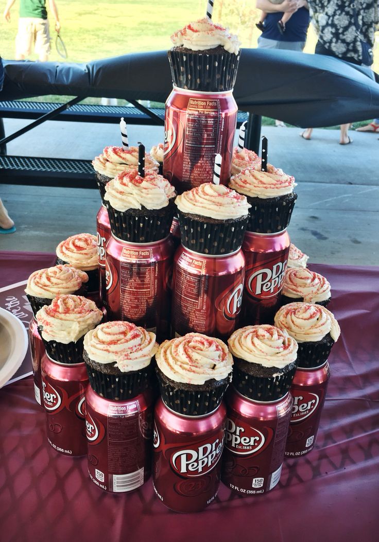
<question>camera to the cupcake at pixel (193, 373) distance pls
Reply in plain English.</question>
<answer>Maybe 79 cm.</answer>
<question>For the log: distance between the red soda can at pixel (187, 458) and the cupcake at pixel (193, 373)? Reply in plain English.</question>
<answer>approx 10 cm</answer>
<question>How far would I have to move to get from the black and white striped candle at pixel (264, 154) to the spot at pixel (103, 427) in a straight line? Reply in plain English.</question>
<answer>They're about 36 cm apart.</answer>
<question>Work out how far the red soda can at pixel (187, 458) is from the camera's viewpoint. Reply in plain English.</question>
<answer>It's 82 cm away.</answer>
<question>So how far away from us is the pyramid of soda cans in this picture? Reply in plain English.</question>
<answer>Approximately 86 cm.</answer>
